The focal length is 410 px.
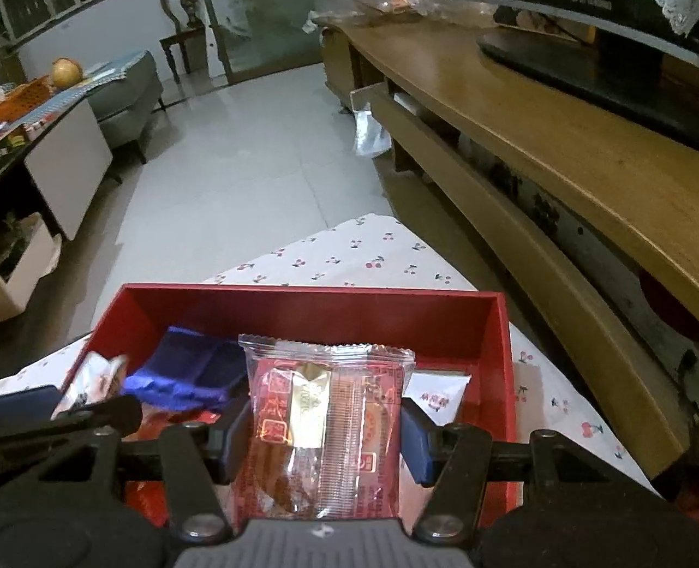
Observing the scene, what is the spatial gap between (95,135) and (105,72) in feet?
1.151

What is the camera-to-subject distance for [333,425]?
0.129 meters

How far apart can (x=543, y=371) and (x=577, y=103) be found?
11.14 inches

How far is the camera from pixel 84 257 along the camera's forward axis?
1010mm

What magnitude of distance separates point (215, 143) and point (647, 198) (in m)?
1.522

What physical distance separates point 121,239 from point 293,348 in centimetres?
111.4

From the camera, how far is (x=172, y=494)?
2.33 inches

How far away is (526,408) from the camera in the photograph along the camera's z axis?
253 mm

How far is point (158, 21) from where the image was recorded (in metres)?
2.656

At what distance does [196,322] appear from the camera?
304 mm

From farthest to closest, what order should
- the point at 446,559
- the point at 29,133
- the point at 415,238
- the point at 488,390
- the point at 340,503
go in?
the point at 29,133 → the point at 415,238 → the point at 488,390 → the point at 340,503 → the point at 446,559

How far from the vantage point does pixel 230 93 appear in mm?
2044

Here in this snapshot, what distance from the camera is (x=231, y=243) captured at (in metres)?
0.937

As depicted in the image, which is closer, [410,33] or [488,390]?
[488,390]

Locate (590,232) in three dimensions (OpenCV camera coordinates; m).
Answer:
(0.202, -0.046, 0.297)

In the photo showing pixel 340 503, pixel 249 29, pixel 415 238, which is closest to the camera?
pixel 340 503

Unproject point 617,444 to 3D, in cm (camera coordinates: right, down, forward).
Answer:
(18.8, 10.6, 22.0)

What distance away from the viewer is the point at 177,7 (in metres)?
2.640

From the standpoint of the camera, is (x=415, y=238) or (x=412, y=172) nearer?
(x=415, y=238)

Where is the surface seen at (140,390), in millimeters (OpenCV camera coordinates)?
(-125, 63, 214)

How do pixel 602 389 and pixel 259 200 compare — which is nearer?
pixel 602 389

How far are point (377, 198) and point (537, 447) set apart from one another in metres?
0.937

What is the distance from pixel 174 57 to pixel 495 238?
3.417 meters
